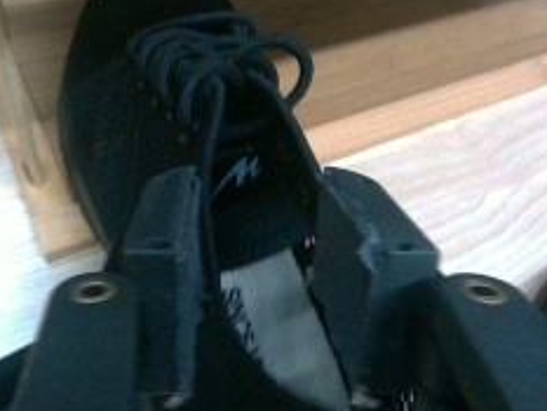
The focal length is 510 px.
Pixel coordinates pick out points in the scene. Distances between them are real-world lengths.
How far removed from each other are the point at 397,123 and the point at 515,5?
192 mm

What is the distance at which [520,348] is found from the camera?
65 millimetres

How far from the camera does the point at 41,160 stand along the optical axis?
245mm

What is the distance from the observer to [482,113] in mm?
357

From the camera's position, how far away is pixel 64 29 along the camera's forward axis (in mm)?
299

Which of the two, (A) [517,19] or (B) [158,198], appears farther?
(A) [517,19]

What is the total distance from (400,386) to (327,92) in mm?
262

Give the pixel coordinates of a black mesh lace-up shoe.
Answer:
(184, 99)

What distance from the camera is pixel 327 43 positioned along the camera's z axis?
353mm

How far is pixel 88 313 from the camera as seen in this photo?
6.6 cm

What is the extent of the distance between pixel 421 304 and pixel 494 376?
0.070ft

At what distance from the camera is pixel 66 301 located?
0.223ft

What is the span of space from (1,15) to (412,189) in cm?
23.2

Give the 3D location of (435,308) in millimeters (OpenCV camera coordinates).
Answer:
(23, 15, 76)

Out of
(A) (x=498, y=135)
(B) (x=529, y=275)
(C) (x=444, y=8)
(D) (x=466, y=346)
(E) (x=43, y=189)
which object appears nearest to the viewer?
(D) (x=466, y=346)

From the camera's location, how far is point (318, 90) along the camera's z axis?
327mm

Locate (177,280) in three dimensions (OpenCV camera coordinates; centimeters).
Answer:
(-1.5, 1.1, 7.6)

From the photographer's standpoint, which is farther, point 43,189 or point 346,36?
point 346,36
